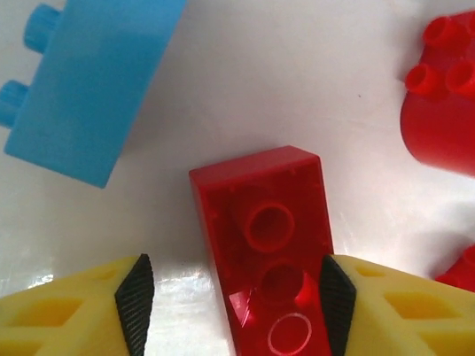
Operator: Sideways move to line up with the red lego at (270, 241), please.
Robot: 0.008 metres to the right
Operator: Sideways move to line up with the light blue lego at (107, 47), please.
Robot: 0.024 metres to the left
